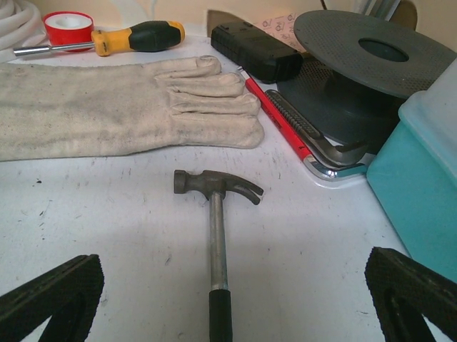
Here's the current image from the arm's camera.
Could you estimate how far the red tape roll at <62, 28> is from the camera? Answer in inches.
11.7in
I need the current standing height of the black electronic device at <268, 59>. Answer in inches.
1.3in
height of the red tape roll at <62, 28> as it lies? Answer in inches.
1.0in
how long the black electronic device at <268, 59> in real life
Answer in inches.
4.8in
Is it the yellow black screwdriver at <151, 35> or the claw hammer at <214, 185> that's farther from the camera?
the yellow black screwdriver
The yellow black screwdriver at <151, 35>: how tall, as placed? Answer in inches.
1.2in
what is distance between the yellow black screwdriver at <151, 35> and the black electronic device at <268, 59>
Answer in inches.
5.4in
